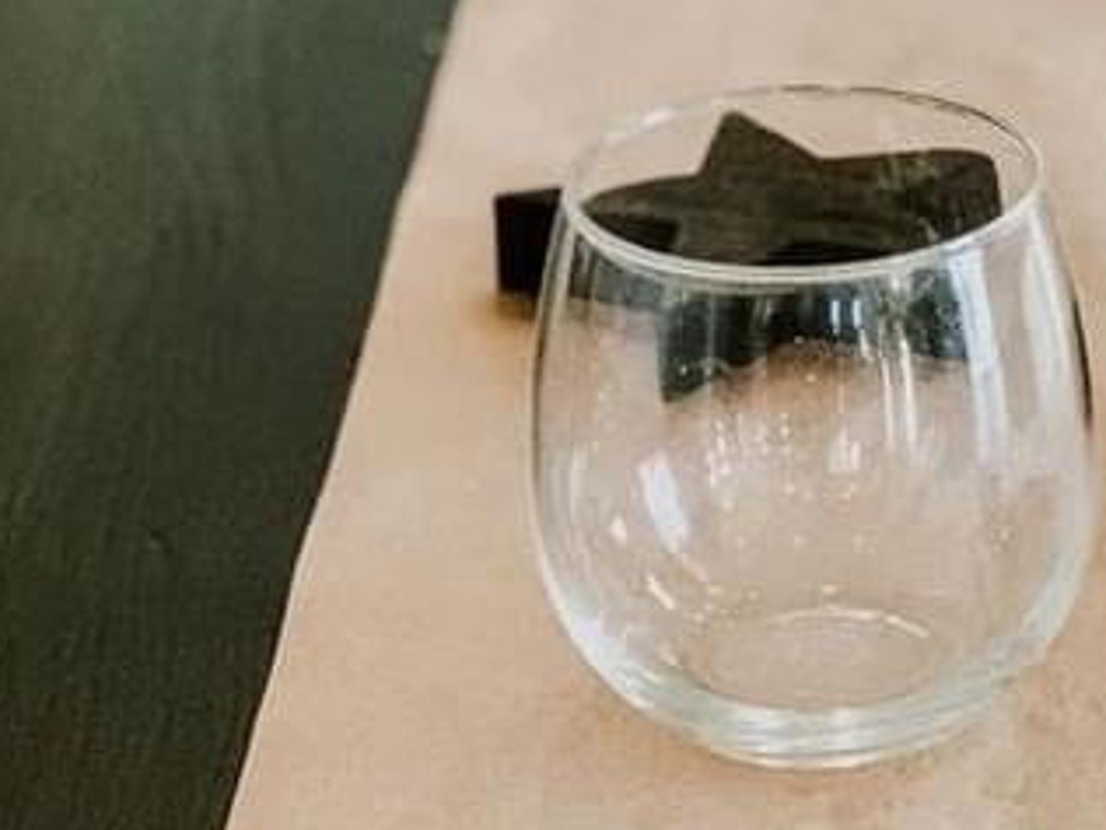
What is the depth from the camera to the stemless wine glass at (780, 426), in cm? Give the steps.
Edge pixels: (814, 87), (814, 770)
Real size across the view ≈ 13.9 cm
Apparent size = 770 - 87 = 683 px
Focal length ≈ 3720 px
Distance = focal length · real size / apparent size = 3720 · 13.9 / 683 = 75.7 cm
